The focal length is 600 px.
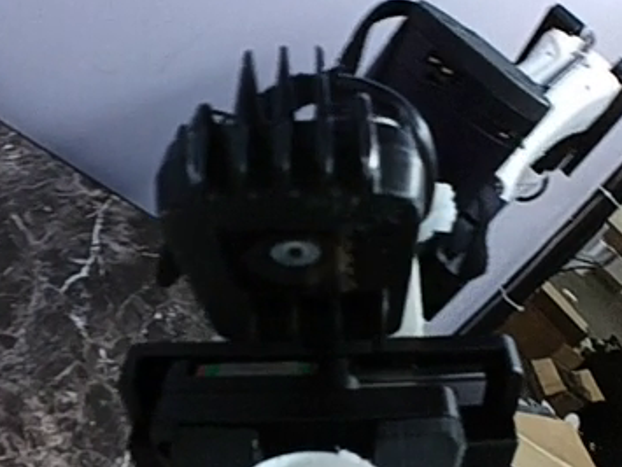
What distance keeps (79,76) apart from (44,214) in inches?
8.27

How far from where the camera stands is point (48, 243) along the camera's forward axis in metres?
0.544

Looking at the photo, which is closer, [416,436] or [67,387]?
[416,436]

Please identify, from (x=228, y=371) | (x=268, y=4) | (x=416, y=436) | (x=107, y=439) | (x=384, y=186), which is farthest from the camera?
(x=268, y=4)

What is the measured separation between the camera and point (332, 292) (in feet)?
0.325

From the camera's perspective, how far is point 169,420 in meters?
0.128

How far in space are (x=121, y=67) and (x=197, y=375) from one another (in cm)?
62.7

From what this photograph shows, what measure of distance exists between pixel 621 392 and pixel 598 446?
0.353 m

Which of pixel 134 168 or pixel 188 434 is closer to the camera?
pixel 188 434

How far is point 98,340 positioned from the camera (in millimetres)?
496

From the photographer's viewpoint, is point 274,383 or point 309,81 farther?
point 274,383

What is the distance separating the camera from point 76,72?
68.8 cm

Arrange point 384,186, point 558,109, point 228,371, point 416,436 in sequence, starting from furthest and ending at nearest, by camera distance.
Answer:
point 558,109 > point 228,371 > point 416,436 > point 384,186

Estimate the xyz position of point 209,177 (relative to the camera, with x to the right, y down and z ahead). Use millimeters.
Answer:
(-13, -7, 75)

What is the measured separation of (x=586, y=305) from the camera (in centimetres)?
409.4

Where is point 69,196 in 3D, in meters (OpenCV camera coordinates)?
(-0.264, -0.043, 0.624)

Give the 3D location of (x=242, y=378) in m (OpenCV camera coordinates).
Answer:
(-0.016, 0.033, 0.136)

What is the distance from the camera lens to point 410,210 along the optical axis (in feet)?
0.256

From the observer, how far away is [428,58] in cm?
17.3

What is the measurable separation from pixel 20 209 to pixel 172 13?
11.18 inches

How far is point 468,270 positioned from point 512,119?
10.7 centimetres

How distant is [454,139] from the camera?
18.1 cm
